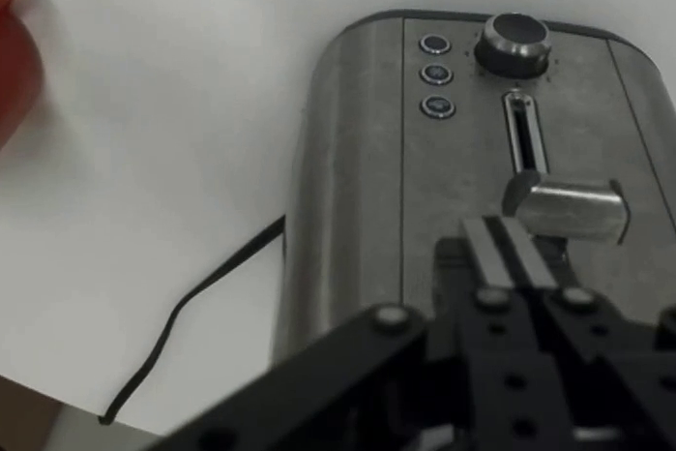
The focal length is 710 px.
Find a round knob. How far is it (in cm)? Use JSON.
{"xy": [514, 43], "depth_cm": 25.4}
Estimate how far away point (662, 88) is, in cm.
27.4
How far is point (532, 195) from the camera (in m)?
0.185
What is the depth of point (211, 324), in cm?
44.7
